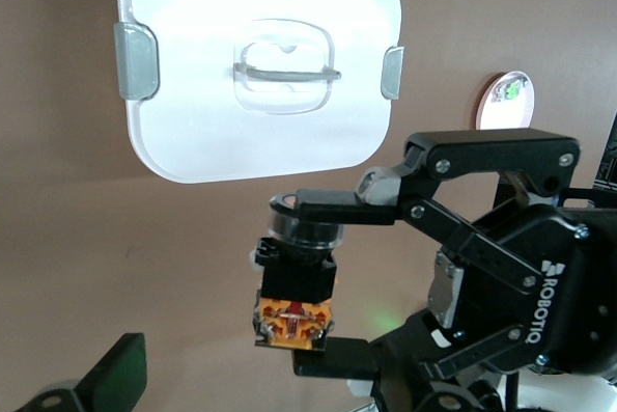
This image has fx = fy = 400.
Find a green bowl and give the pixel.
not in view
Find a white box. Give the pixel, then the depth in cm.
[265, 142], 44 centimetres
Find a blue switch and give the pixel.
not visible
